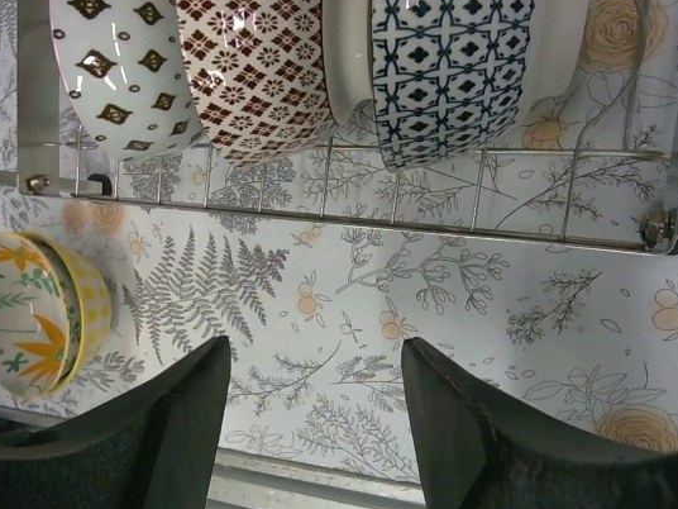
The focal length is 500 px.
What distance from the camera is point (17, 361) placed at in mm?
375

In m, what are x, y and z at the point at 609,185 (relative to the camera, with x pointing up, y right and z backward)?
(0.033, 0.131, -0.246)

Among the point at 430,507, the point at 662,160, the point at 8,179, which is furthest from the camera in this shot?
the point at 8,179

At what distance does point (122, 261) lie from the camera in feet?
1.273

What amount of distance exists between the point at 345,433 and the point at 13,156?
38.4 cm

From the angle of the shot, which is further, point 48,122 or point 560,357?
point 48,122

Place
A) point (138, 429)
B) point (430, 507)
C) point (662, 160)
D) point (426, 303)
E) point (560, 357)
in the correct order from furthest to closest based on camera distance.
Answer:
point (426, 303)
point (560, 357)
point (662, 160)
point (430, 507)
point (138, 429)

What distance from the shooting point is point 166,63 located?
208 mm

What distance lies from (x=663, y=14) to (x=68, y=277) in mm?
374

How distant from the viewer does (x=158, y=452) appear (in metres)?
0.082

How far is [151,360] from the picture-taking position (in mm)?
382

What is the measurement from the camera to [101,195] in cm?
38.3

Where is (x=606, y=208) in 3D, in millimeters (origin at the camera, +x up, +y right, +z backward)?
(22, 130, -247)

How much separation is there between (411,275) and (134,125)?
0.545 feet

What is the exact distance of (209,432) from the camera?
0.120 m

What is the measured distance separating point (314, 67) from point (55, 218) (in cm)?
34.5

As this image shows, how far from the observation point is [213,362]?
12.4 cm

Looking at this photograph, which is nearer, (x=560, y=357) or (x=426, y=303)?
(x=560, y=357)

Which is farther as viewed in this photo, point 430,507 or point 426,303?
point 426,303

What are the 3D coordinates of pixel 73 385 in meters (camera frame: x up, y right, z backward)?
(-0.117, -0.236, -0.424)

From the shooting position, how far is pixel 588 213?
0.821 ft

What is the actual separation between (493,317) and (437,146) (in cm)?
14.2
